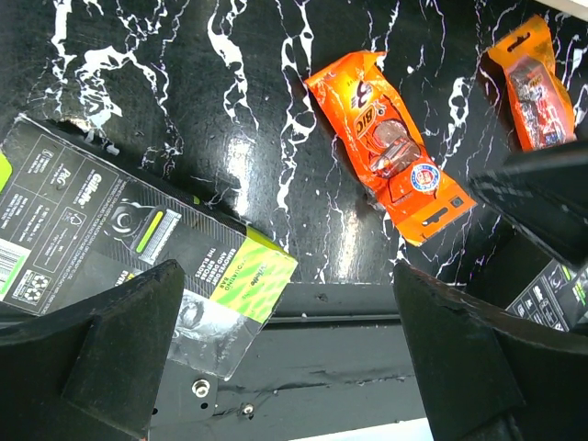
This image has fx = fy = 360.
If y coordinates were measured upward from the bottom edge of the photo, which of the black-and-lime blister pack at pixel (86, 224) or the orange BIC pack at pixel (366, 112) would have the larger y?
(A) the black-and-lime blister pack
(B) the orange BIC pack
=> (B) the orange BIC pack
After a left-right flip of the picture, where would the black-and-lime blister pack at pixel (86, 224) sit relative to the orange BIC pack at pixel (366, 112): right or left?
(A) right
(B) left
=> (A) right
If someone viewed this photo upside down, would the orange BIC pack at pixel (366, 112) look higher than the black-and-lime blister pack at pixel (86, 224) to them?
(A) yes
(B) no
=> (B) no
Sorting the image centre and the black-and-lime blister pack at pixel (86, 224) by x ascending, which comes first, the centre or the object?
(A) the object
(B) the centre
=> (A) the object
